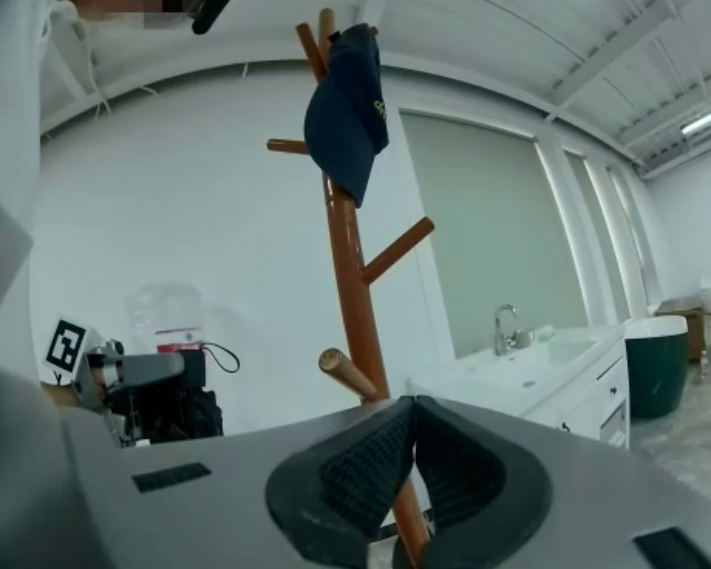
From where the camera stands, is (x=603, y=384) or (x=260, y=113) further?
(x=260, y=113)

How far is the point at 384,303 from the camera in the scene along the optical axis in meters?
1.06

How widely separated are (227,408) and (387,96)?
76.14 inches

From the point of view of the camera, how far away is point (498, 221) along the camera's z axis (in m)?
1.40

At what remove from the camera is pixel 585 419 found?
55.6 centimetres

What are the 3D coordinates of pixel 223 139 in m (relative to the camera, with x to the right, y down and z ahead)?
(-0.739, -0.750, 1.106)

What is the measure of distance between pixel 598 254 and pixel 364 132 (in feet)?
8.02

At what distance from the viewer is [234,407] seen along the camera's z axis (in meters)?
0.90

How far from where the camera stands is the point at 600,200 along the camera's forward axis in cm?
177.9

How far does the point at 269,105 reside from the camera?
46.32 inches

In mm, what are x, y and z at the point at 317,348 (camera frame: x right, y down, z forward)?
(-164, 269, 989)

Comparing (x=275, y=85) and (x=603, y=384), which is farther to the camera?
(x=275, y=85)

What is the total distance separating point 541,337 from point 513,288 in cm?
38.6

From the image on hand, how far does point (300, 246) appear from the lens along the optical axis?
1057 mm

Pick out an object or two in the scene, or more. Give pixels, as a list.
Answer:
- green bin [659, 367]

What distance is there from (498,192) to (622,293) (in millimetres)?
2112

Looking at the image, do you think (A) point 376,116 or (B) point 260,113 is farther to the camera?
(B) point 260,113

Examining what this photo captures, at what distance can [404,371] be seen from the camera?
3.324 feet
